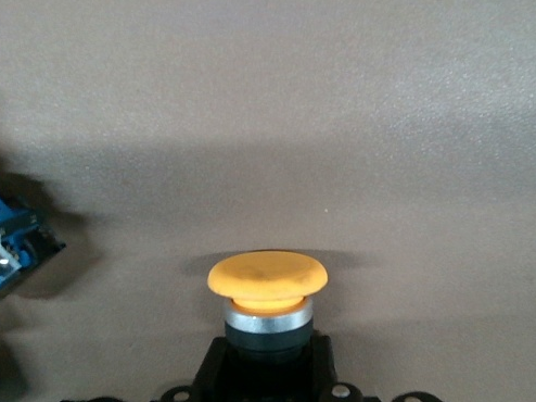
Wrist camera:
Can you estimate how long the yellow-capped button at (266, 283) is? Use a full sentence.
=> End to end, the yellow-capped button at (266, 283) spans about 3.9 centimeters.
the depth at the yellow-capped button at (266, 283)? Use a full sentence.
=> The camera is separated from the yellow-capped button at (266, 283) by 13.3 centimeters.
